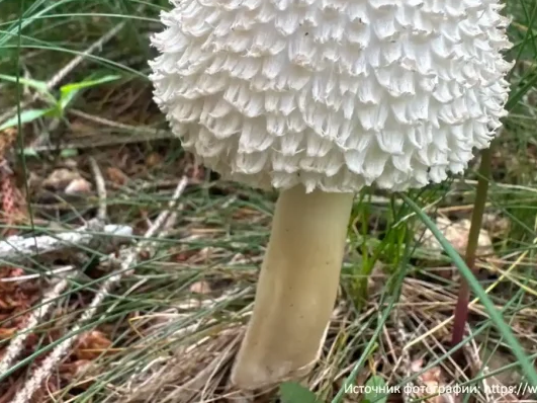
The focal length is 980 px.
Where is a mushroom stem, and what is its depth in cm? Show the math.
Pixel: (294, 288)
Opposite edges: (264, 387), (325, 192)
Apparent span = sqrt((325 - 264)^2 + (387 - 192)^2) = 204 px
Physical span: about 3.7 cm
Distance from the camera = focal length * physical span / apparent span = 980 * 3.7 / 204 = 17.8 cm
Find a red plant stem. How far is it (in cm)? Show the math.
Pixel: (472, 247)
Opposite edges: (456, 344), (488, 148)
Apparent span = sqrt((488 - 456)^2 + (344 - 148)^2) = 199 px
Physical span: about 3.7 cm
Distance from the camera = focal length * physical span / apparent span = 980 * 3.7 / 199 = 18.2 cm
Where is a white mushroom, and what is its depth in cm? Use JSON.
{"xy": [329, 82], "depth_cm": 14.6}
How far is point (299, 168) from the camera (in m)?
0.150
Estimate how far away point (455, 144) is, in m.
0.155
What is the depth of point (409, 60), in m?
0.147
